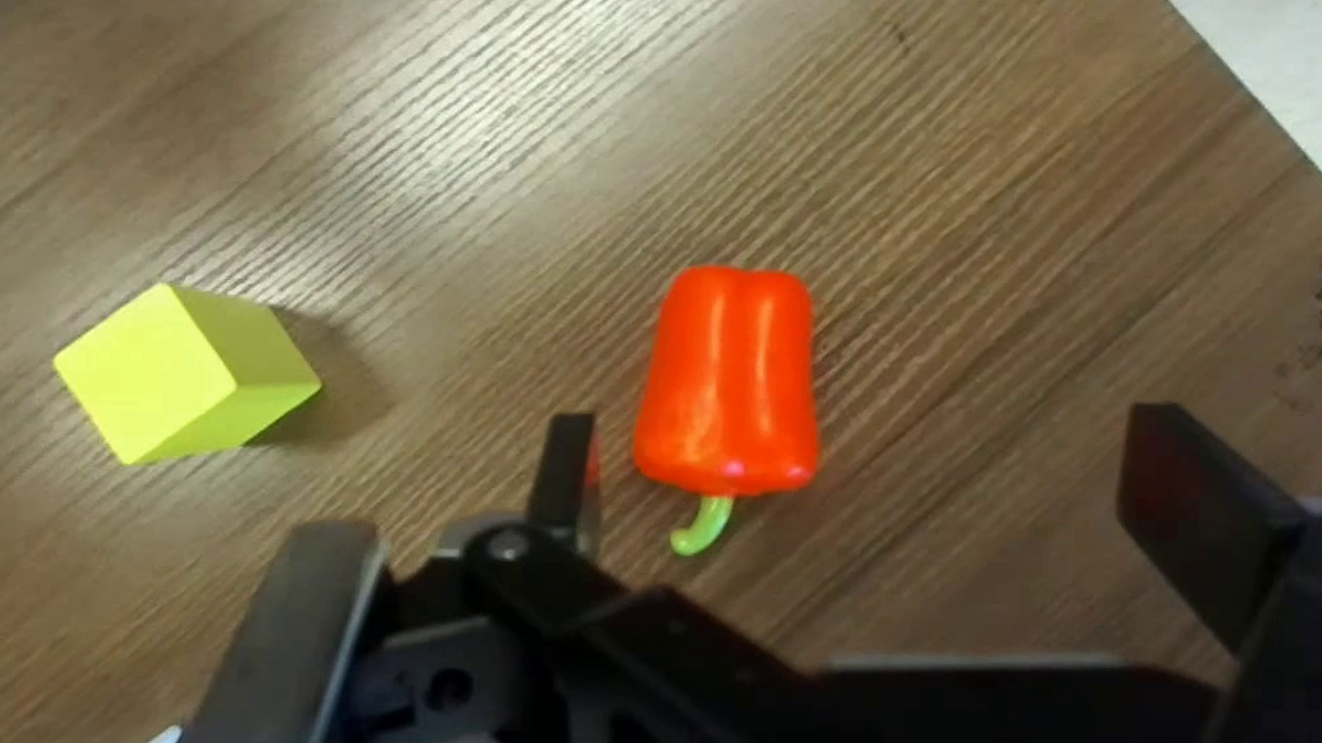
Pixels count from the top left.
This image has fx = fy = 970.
What is the maximum extent of the pepper? No need to be exact.
approx. 7 cm
gripper aperture needed for the pepper? No need to be exact.
approx. 5 cm
